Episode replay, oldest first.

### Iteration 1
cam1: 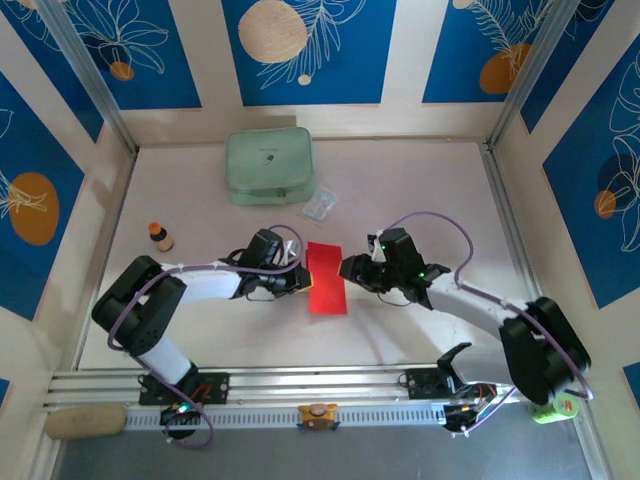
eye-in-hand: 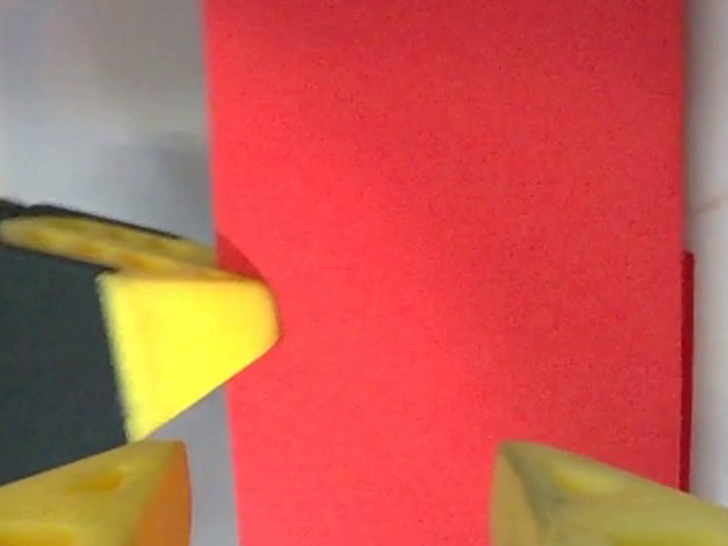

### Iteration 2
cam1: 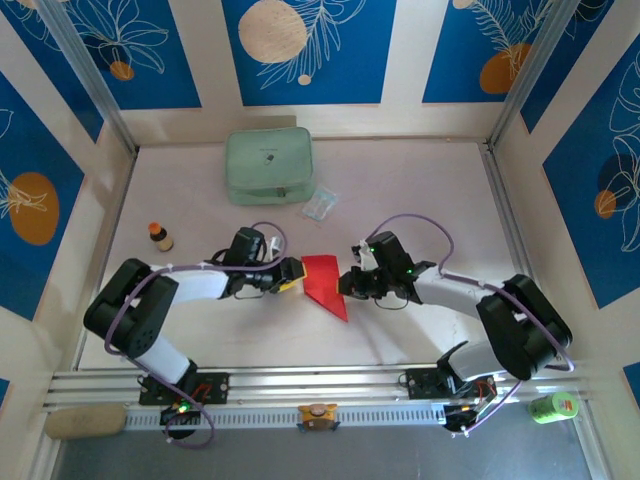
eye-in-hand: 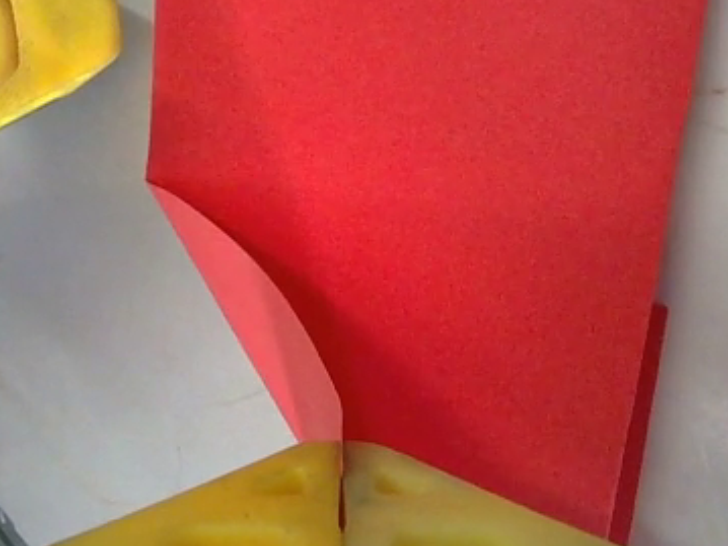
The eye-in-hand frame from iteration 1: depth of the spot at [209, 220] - 10.1 in.

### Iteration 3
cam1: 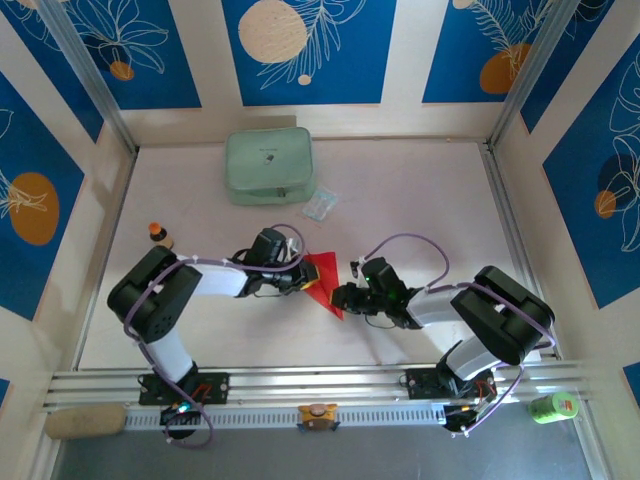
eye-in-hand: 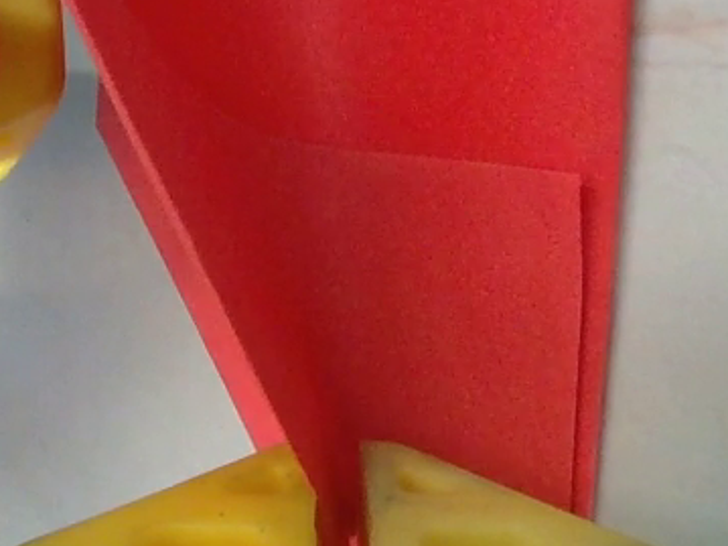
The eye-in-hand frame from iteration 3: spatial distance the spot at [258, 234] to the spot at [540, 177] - 1.6 in.
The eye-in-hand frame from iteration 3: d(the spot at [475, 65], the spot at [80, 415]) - 4.7 in.
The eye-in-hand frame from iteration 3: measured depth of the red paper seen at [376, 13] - 3.6 in.
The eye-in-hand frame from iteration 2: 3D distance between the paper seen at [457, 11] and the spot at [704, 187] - 1.8 in.
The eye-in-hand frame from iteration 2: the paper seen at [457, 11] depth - 4.8 in.
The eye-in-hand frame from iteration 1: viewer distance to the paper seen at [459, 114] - 6.2 in.
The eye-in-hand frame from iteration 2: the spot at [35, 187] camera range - 9.7 in.
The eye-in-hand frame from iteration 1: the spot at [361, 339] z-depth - 7.0 in.
